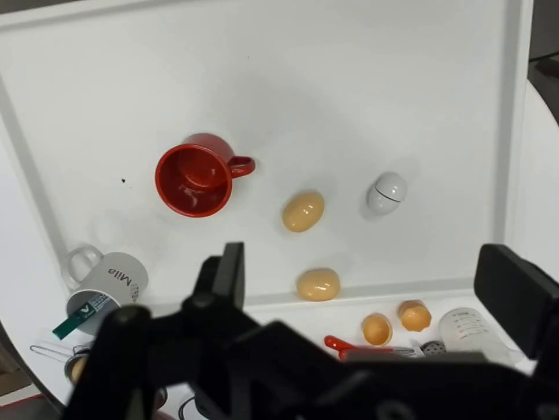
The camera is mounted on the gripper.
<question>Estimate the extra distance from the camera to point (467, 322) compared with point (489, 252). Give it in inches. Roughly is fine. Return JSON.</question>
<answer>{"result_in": 19}</answer>
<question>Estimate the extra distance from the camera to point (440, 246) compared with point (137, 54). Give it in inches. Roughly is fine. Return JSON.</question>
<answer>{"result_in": 3}</answer>
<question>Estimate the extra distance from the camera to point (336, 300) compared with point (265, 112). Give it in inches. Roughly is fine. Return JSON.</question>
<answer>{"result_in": 4}</answer>
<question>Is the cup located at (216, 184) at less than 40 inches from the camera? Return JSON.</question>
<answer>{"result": true}</answer>
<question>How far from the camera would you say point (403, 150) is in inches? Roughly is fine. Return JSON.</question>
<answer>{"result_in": 22}</answer>
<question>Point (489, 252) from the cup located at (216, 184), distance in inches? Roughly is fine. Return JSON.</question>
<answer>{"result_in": 18}</answer>
